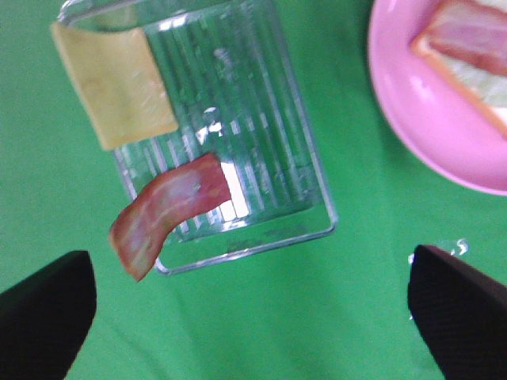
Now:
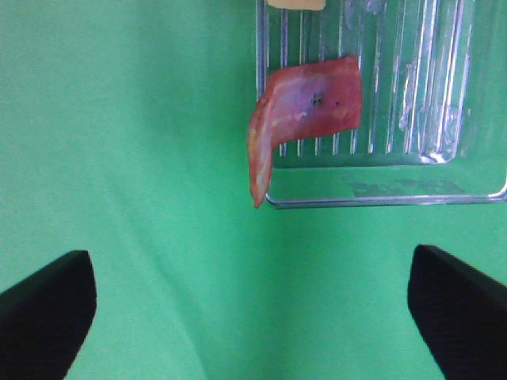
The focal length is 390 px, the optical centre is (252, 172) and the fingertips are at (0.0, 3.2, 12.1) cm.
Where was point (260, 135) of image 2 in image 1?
[127, 233]
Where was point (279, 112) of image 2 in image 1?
[167, 203]
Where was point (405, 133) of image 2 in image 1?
[270, 194]
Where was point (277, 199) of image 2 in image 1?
[171, 268]
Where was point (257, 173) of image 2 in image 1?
[131, 258]
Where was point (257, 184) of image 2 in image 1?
[133, 266]
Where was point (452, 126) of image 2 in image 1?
[304, 180]
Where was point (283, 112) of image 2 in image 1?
[172, 203]
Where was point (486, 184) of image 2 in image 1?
[321, 222]
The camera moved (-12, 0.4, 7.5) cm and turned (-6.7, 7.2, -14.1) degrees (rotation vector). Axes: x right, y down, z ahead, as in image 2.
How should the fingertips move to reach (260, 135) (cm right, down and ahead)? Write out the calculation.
In image 1: (127, 233)
Lens distortion: small
Without the rotation = (127, 233) rotated by (6.7, -7.2, 14.1) degrees = (66, 149)
Shift in x = 66 - 260 = -194 px
Pixels from centre = 66 - 252 = -186 px
Depth = (focal length × move right - pixels from centre × move ahead) / shift = (390 × (-12) - (-186) × 7.5) / (-194) = (-4680 - (-1395)) / (-194) = -3285 / (-194) = 16.9 cm
Right of the camera = (x - centre x) × depth / focal length = (260 - 252) × 16.9 / 390 = 0.3 cm
Down from the camera = (y - centre y) × depth / focal length = (135 - 172) × 16.9 / 390 = -1.6 cm
From the fingertips = (right, down, depth) - fingertips = (0.3, -1.6, 16.9) - (0.0, 3.2, 12.1) = (0.3, -4.8, 4.8) cm
If I closed now, would that point be between the fingertips? no
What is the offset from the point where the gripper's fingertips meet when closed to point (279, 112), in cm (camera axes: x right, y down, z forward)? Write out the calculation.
In image 1: (167, 203)
Lens distortion: small
Without the rotation = (167, 203) rotated by (6.7, -7.2, 14.1) degrees = (115, 129)
Shift in x = 115 - 279 = -164 px
Pixels from centre = 115 - 252 = -137 px
Depth = (focal length × move right - pixels from centre × move ahead) / shift = (390 × (-12) - (-137) × 7.5) / (-164) = (-4680 - (-1027.5)) / (-164) = -3652.5 / (-164) = 22.3 cm
Right of the camera = (x - centre x) × depth / focal length = (279 - 252) × 22.3 / 390 = 1.5 cm
Down from the camera = (y - centre y) × depth / focal length = (112 - 172) × 22.3 / 390 = -3.4 cm
From the fingertips = (right, down, depth) - fingertips = (1.5, -3.4, 22.3) - (0.0, 3.2, 12.1) = (1.5, -6.6, 10.2) cm
If I closed now, would that point be between the fingertips? no
